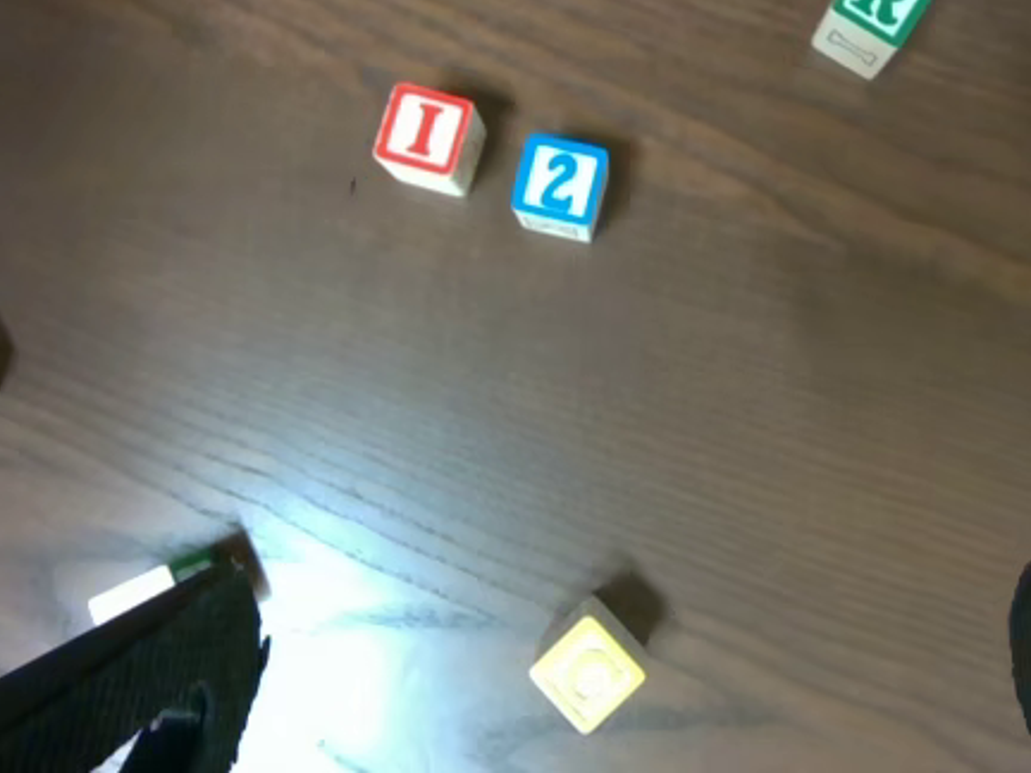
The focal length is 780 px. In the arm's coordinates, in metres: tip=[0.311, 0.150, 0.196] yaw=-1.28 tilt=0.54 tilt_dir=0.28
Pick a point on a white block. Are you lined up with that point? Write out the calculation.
White block: at (564, 165)
Spot straight below the gripper: (622, 490)
Gap right in the image ≈ -0.021 m
Gap up in the image ≈ 0.118 m
Image right, in the arm's axes = (cos(yaw), sin(yaw)) = (cos(-1.28), sin(-1.28)) = (0.287, -0.958)
Image up, in the arm's axes = (-sin(yaw), cos(yaw)) = (0.958, 0.287)
Move = gap right × image right + gap up × image up = -0.021 × (0.287, -0.958) + 0.118 × (0.958, 0.287) = (0.107, 0.054) m
Goal = tip + move = (0.311, 0.150) + (0.107, 0.054) = (0.418, 0.204) m
Length of the move = √(0.107² + 0.054²) = 0.120 m
Lined up (within 0.02 m)? 0.120 ≥ 0.02, so no
